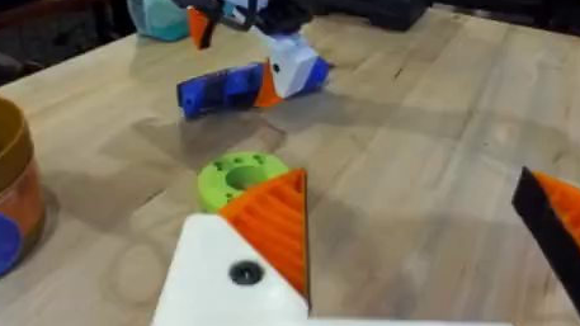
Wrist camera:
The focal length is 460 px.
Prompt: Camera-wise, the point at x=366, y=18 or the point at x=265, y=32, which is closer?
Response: The point at x=265, y=32.

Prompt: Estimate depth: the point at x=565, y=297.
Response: 35 cm.

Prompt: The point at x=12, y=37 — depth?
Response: 236 cm.

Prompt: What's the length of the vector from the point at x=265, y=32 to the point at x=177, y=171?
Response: 18 cm.

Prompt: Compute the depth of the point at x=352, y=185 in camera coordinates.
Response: 46 cm.

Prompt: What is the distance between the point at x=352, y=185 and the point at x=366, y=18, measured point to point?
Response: 50 cm.

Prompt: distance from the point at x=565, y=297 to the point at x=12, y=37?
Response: 268 cm.

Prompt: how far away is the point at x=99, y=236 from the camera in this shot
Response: 39 cm.

